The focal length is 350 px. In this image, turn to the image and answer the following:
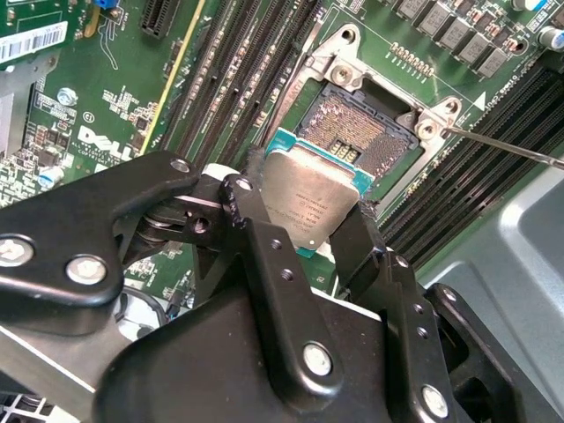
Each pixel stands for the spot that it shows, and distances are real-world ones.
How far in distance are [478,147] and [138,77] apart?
158 millimetres

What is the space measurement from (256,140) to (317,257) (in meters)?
0.08

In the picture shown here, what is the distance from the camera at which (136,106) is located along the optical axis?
0.16 m

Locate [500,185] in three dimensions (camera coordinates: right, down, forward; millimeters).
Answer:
(111, -12, 175)

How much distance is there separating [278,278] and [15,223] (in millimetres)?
50

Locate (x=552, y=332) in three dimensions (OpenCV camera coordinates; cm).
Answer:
(10.9, 5.0, 13.9)

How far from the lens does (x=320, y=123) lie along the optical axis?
157 mm

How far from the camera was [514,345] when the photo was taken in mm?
150

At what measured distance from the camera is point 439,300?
10.9 centimetres

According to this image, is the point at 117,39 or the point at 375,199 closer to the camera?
the point at 117,39

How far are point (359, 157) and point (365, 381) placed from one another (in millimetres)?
115

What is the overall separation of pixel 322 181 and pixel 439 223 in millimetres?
87

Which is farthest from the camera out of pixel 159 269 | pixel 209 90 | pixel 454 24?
pixel 159 269

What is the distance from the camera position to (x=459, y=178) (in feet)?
0.56

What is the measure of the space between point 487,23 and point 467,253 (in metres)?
0.12

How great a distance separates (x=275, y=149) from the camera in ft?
0.44

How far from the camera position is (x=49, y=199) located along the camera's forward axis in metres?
0.07

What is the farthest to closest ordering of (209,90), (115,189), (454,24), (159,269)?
1. (159,269)
2. (209,90)
3. (454,24)
4. (115,189)

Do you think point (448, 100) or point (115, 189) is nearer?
point (115, 189)

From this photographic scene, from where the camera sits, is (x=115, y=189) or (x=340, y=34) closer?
(x=115, y=189)

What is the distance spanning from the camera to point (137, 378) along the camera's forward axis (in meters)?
0.05

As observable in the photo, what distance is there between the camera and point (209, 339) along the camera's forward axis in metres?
0.06

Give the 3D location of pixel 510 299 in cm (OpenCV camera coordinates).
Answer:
(10.7, 4.2, 16.0)
